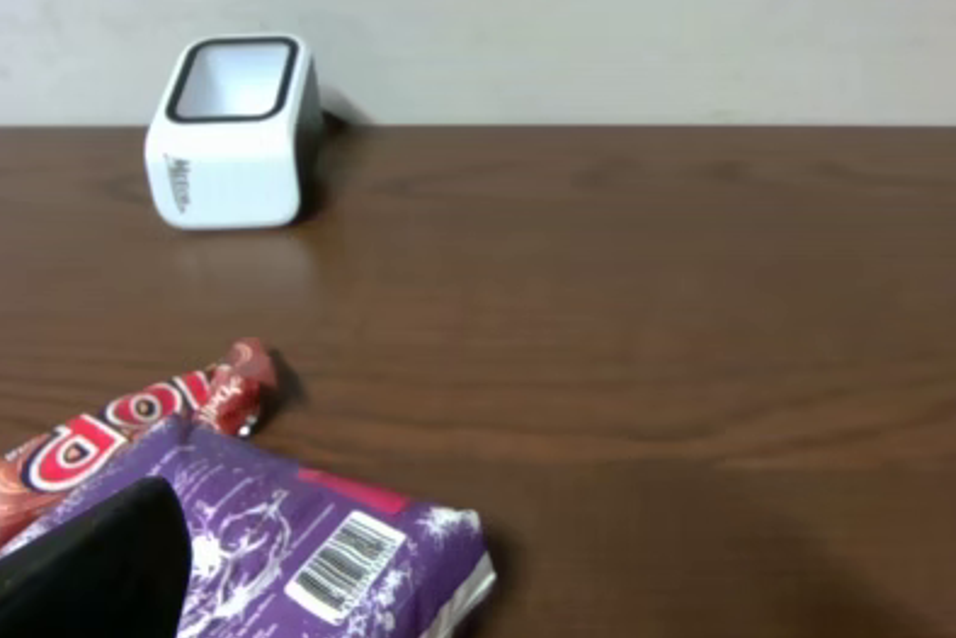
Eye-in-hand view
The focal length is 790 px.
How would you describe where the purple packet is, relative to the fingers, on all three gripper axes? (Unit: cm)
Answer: 6 to the left, 9 down, 8 forward
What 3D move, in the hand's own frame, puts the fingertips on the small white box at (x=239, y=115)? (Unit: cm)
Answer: 19 to the left, 5 down, 38 forward
